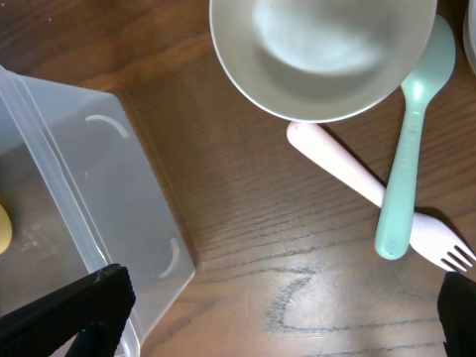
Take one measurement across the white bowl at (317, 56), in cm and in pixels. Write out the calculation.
Actual size ~ 11.0 cm
Opposite edges: (220, 60), (416, 60)
Size in the image = 416 - 220 = 196 px
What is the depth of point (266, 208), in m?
0.242
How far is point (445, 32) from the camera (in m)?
0.195
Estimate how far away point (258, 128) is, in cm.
23.2
